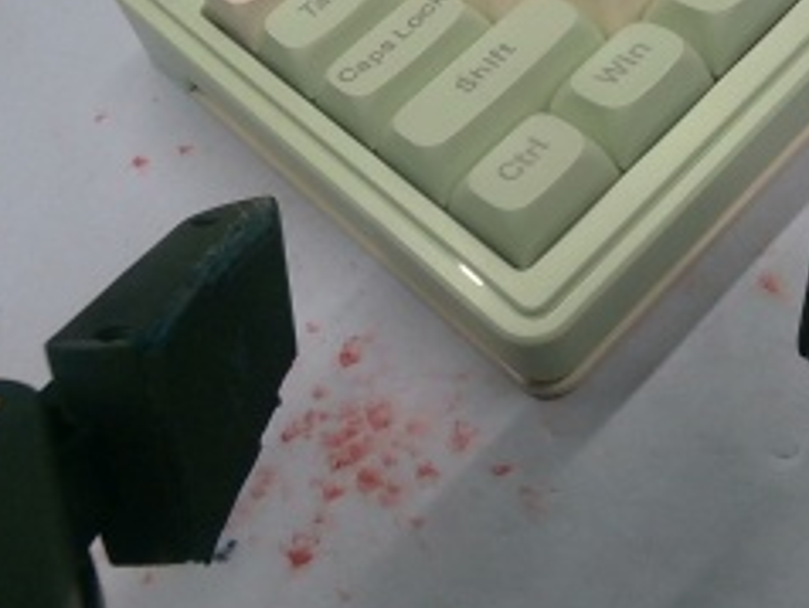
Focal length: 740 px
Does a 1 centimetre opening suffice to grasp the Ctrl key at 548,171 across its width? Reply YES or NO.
NO.
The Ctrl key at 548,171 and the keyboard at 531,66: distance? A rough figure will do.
Best guess: 2 centimetres.
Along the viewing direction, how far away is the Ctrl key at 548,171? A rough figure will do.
11 centimetres, roughly.
